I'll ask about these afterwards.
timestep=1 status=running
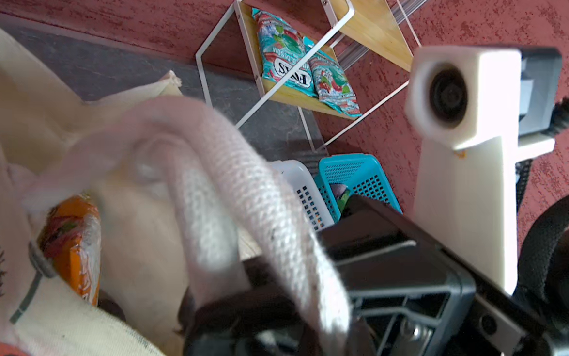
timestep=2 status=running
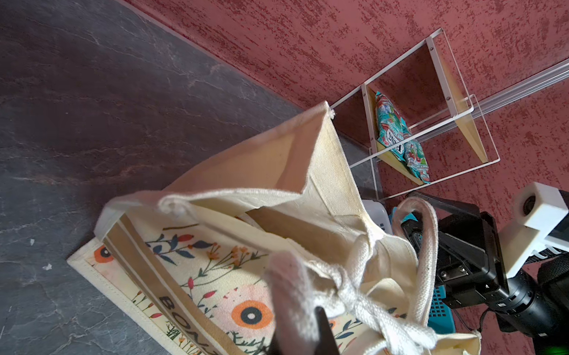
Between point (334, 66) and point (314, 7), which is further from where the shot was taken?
point (334, 66)
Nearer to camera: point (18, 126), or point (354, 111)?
point (18, 126)
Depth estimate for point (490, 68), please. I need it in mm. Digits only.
631
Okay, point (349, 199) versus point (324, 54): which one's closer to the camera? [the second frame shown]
point (349, 199)
